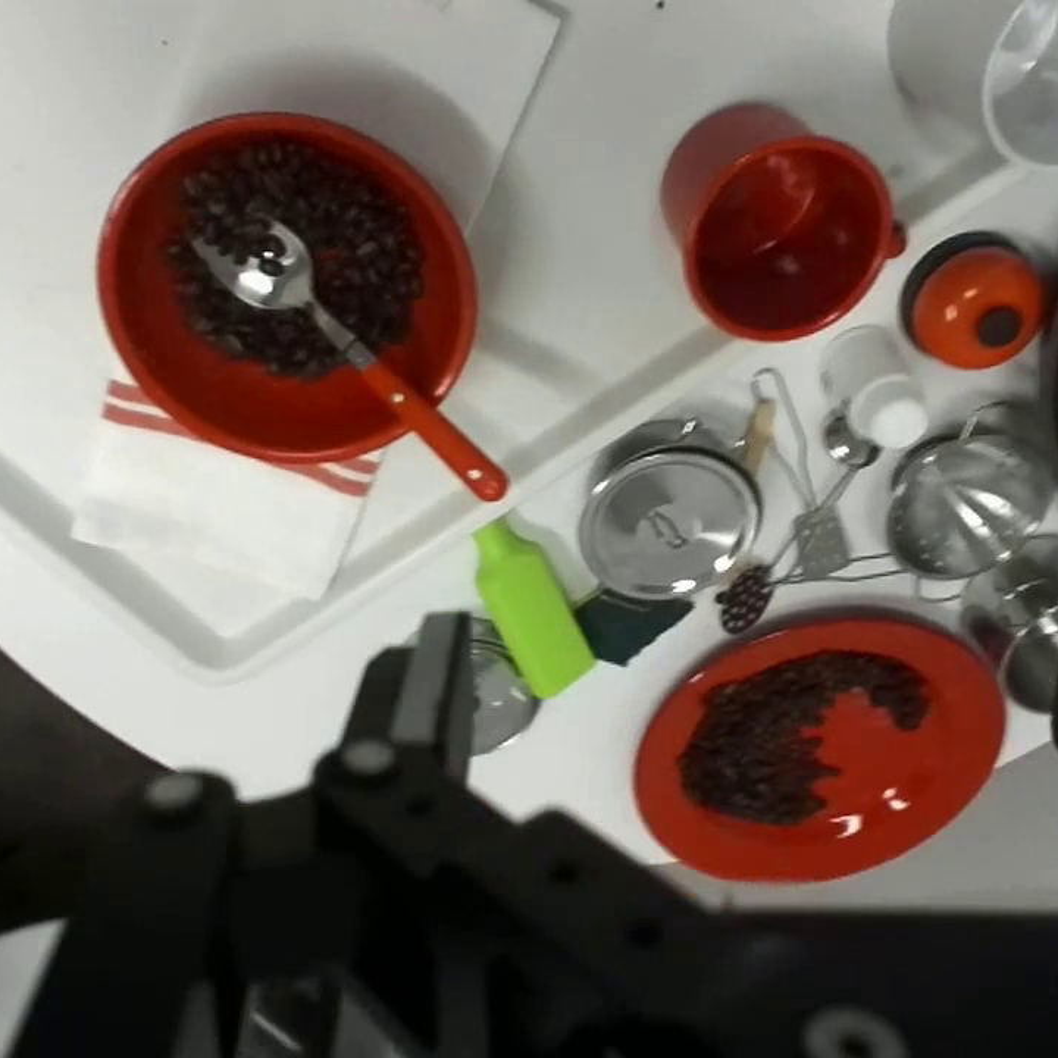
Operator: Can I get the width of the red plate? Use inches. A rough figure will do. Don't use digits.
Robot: nine inches
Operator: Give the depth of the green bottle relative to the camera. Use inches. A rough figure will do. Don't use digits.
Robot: twenty-three inches
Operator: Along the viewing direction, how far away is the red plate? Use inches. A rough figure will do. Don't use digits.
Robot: twenty-six inches
